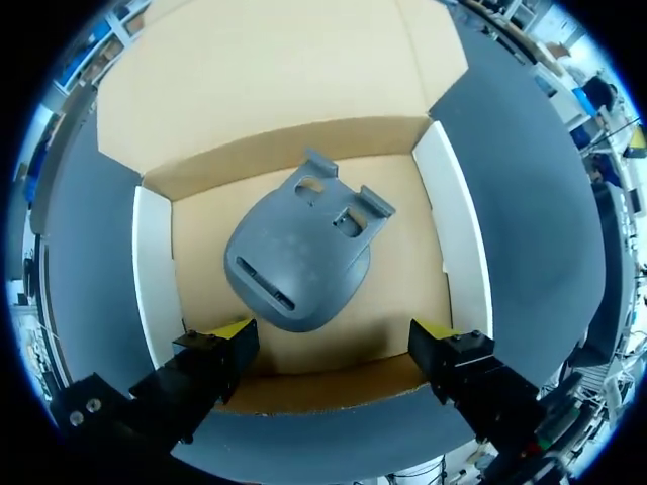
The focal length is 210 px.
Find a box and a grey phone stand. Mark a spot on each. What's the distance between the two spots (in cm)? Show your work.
Box: at (461, 244), depth ≈ 11.5 cm
Grey phone stand: at (302, 254), depth ≈ 11.7 cm
Offset in the image plane ≈ 9.7 cm
Depth offset = 11.7 - 11.5 = 0.2 cm
Distance = sqrt(offset in the image plane^2 + depth offset^2) = sqrt(9.7^2 + 0.2^2) = 9.7 cm
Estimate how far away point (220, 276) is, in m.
0.131
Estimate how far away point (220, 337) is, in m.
0.080
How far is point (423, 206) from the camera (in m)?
0.140
